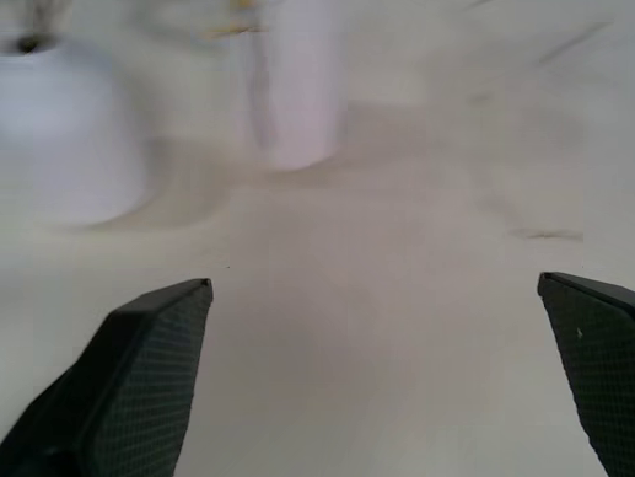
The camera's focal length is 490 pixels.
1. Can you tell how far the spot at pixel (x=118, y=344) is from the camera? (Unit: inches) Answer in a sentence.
The distance from the camera to the spot at pixel (x=118, y=344) is 2.7 in.
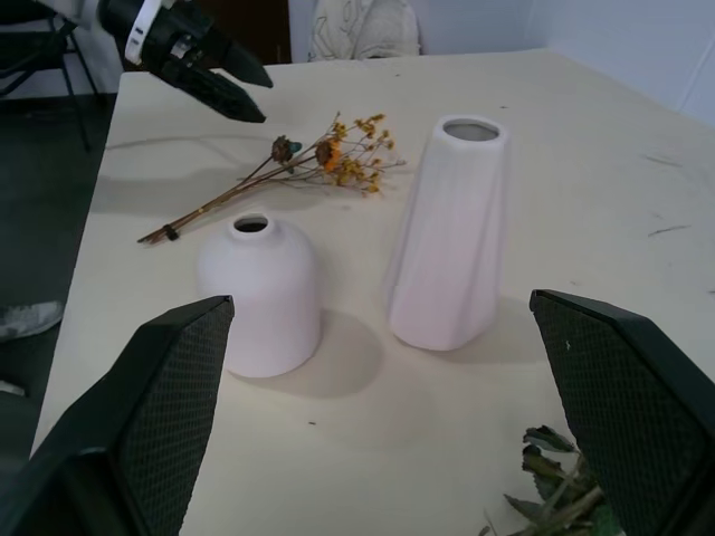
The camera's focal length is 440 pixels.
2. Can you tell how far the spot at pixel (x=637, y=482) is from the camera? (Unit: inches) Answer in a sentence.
The distance from the camera to the spot at pixel (x=637, y=482) is 2.7 in.
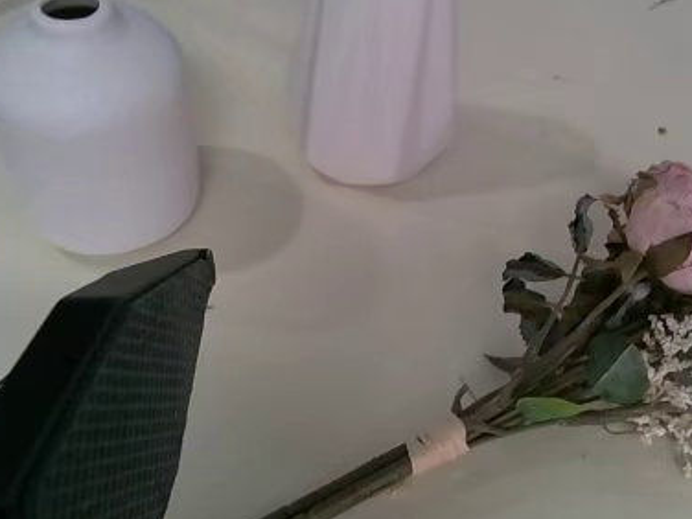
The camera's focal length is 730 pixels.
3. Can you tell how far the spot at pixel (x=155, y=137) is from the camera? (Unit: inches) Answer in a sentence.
The distance from the camera to the spot at pixel (x=155, y=137) is 10.7 in.
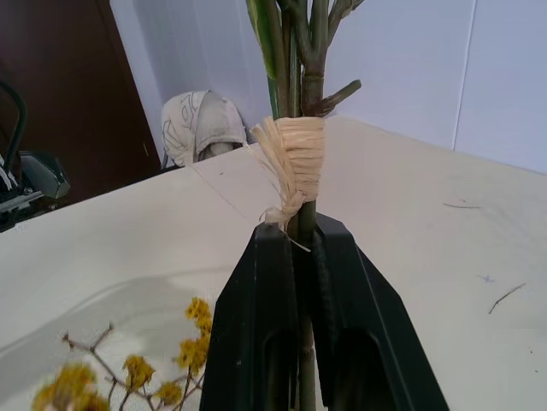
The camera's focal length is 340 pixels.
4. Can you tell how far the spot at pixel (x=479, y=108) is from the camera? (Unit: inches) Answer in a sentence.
The distance from the camera to the spot at pixel (x=479, y=108) is 21.6 in.
